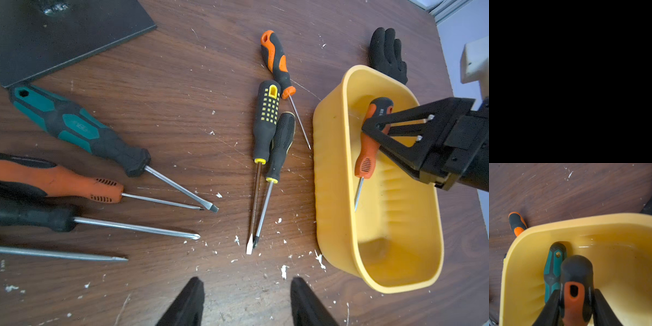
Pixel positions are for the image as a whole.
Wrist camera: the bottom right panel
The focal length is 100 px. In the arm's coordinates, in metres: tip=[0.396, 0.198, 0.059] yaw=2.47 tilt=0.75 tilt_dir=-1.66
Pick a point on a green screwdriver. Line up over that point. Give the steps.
Green screwdriver: at (553, 271)
Spot straight below the gripper: (577, 296)
Error right in the image ~ -0.034 m
Error up in the image ~ 0.018 m
Image right, in the arm's axes = (cos(yaw), sin(yaw)) = (cos(2.47), sin(2.47)) = (-0.783, 0.622)
Image up, in the arm's axes = (-sin(yaw), cos(yaw)) = (-0.622, -0.783)
Move = error right * image right + error up * image up = -0.034 * (-0.783, 0.622) + 0.018 * (-0.622, -0.783) = (0.015, -0.035) m
New position = tip + move = (0.396, 0.198) + (0.015, -0.035) = (0.411, 0.163) m
Length of the move = sqrt(0.015**2 + (-0.035)**2) = 0.038 m
Lined up to begin with (within 0.02 m)? 0.038 >= 0.02, so no
